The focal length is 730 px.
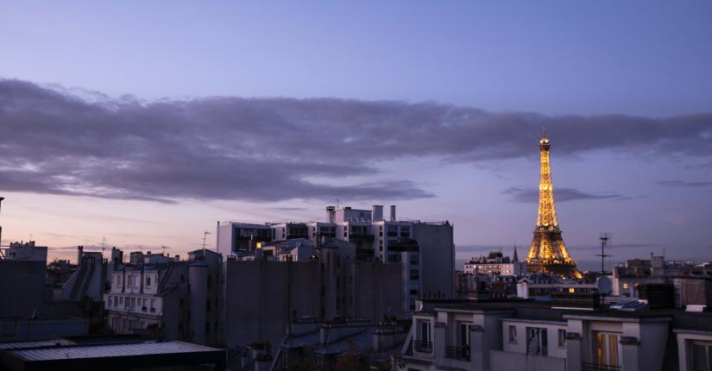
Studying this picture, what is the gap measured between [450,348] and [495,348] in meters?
2.70

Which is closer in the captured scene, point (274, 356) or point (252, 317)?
point (274, 356)

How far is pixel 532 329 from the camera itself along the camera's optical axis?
31.6m

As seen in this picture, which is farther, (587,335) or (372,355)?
(372,355)

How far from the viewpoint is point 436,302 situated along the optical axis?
39469 mm

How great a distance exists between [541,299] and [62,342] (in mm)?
27596

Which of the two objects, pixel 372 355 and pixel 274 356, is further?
pixel 274 356

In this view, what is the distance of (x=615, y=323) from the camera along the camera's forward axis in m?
27.2

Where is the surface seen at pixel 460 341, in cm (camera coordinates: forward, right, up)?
(3469, 498, -743)

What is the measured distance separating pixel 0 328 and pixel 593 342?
3527 centimetres

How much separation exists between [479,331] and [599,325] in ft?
19.9

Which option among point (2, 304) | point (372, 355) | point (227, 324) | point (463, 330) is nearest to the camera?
point (463, 330)

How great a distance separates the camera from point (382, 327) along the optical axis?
47469mm

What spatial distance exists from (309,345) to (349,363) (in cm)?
1278

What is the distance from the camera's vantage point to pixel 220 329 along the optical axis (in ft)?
259

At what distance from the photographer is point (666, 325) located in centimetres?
2670

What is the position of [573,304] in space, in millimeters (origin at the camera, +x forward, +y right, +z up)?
(34000, 10164, -5586)

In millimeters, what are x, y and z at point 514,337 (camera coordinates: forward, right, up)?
(32375, 7067, -6779)

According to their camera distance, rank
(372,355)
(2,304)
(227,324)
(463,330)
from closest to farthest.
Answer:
(463,330) → (372,355) → (2,304) → (227,324)

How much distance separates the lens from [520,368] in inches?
1184

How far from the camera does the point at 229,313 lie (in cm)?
7844

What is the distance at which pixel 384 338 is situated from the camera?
46.3 m

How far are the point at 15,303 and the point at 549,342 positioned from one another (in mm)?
44057
